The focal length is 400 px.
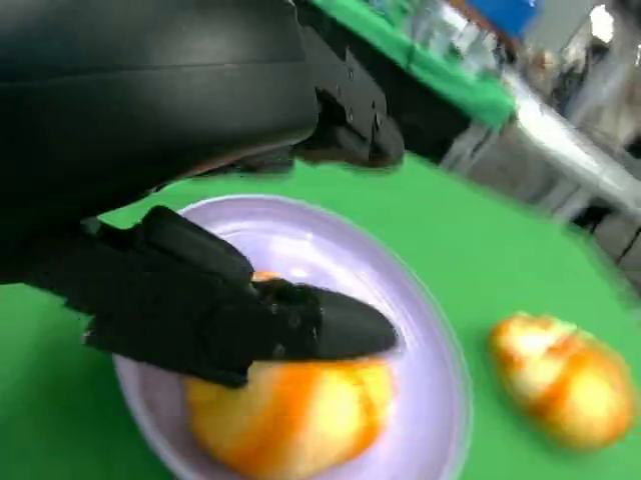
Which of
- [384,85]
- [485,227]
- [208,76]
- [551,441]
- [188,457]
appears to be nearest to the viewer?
[208,76]

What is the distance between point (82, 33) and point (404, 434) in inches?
8.68

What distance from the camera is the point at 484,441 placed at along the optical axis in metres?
0.243

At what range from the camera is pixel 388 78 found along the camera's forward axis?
2.649 ft

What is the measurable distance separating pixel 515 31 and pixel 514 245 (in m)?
0.610

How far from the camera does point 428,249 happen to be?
0.395m

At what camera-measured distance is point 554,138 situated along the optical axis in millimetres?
1008

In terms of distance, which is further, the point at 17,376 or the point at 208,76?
the point at 17,376

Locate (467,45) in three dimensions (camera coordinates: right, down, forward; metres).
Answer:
(0.304, -0.425, 0.843)

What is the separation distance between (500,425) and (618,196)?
3.395ft

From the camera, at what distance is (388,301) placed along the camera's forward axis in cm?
28.0

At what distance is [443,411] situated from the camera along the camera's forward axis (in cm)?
22.1

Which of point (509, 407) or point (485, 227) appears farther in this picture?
point (485, 227)

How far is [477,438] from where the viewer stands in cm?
24.2

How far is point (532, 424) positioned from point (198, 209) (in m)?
0.269

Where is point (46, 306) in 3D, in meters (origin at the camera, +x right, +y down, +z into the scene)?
(-0.129, 0.030, 0.181)

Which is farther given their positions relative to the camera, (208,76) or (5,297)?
(5,297)

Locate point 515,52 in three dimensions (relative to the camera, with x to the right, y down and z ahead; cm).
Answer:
(44.6, -44.8, 92.0)

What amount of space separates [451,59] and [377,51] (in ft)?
0.598

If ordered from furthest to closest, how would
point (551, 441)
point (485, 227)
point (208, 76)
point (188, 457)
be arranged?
point (485, 227)
point (551, 441)
point (188, 457)
point (208, 76)

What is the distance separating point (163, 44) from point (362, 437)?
17.2cm

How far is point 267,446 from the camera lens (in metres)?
0.155

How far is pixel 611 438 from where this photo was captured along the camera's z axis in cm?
26.4
